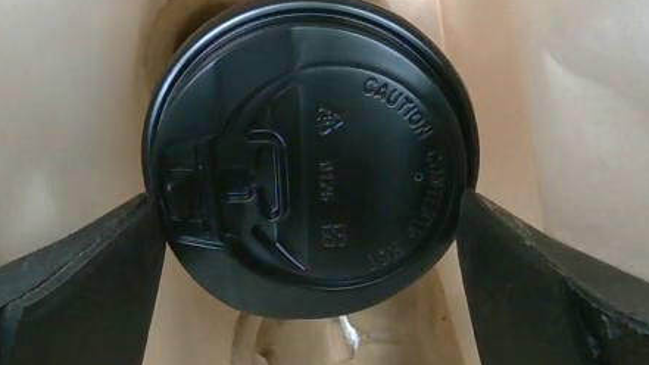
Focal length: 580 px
jaw tip to the black lid near [311, 159] distance: 1.3 centimeters.
